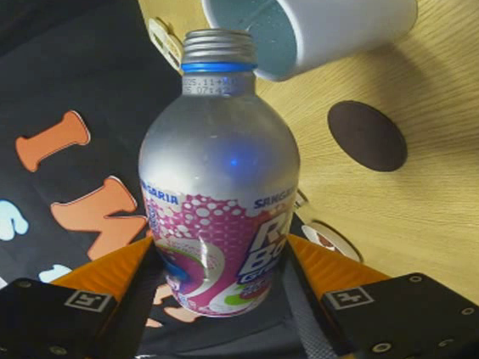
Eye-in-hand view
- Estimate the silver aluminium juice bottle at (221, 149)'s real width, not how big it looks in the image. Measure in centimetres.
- 5.8 centimetres
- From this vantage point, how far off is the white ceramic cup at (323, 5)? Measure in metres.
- 0.079 metres
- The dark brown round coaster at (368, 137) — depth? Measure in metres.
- 0.187 metres
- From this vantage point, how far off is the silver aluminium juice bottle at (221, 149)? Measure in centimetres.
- 8.6 centimetres
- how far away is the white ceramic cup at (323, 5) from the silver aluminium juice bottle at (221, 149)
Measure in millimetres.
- 67 millimetres
